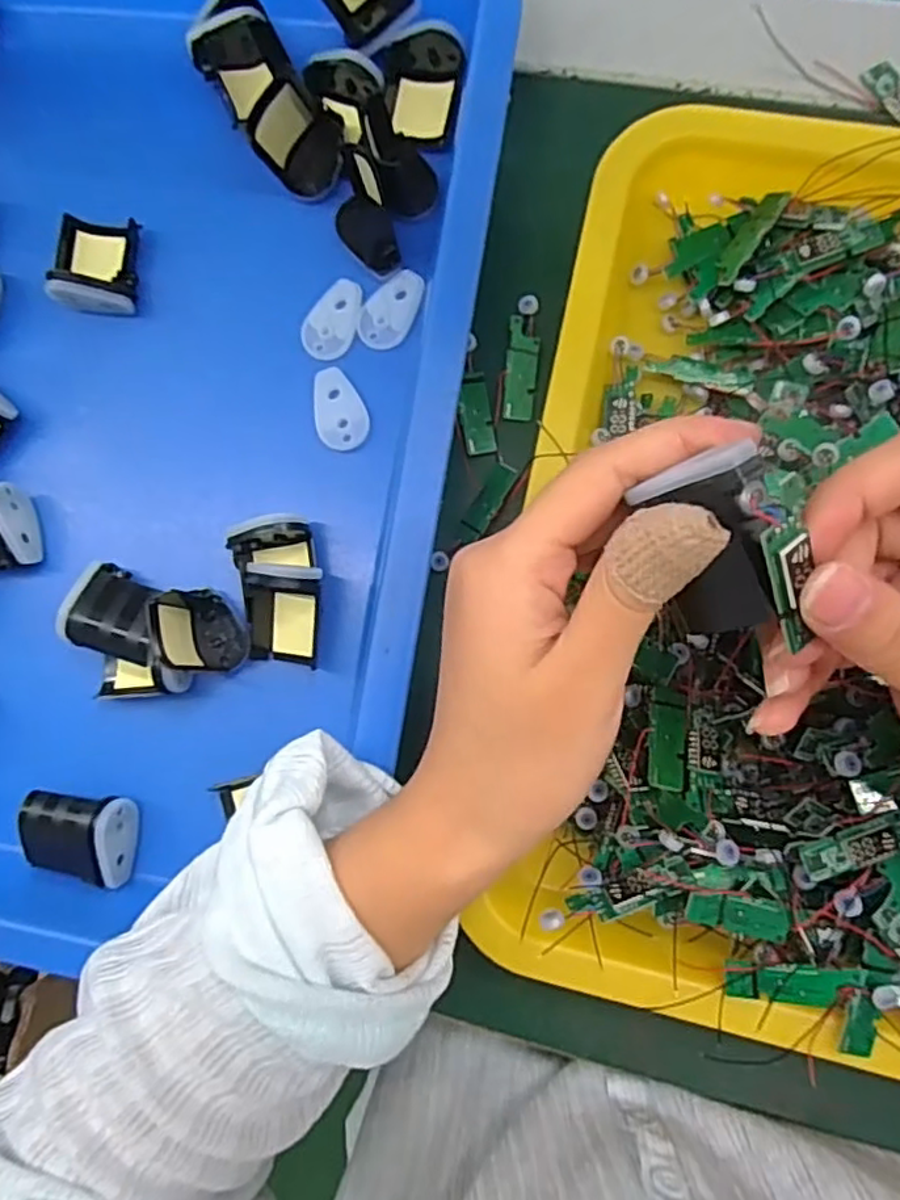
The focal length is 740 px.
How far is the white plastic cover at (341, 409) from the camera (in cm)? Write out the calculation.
Opposite edges: (334, 366), (346, 452)
Real size ≈ 3.6 cm
Apparent size = √((346 − 334)² + (452 − 366)²) = 87 px
Distance from the camera = focal length × real size ÷ apparent size = 740 × 3.6 ÷ 87 = 30.6 cm
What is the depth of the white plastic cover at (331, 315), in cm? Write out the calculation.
Opposite edges: (355, 282), (312, 359)
Real size ≈ 3.7 cm
Apparent size = √((355 − 312)² + (359 − 282)²) = 88 px
Distance from the camera = focal length × real size ÷ apparent size = 740 × 3.7 ÷ 88 = 31.1 cm
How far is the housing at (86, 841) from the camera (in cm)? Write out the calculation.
Opposite edges: (19, 838), (140, 838)
Real size ≈ 5.0 cm
Apparent size = 140 − 19 = 121 px
Distance from the camera = focal length × real size ÷ apparent size = 740 × 5.0 ÷ 121 = 30.6 cm
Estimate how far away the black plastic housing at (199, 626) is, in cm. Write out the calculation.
Opposite edges: (150, 631), (246, 631)
Real size ≈ 3.8 cm
Apparent size = 246 − 150 = 96 px
Distance from the camera = focal length × real size ÷ apparent size = 740 × 3.8 ÷ 96 = 29.3 cm
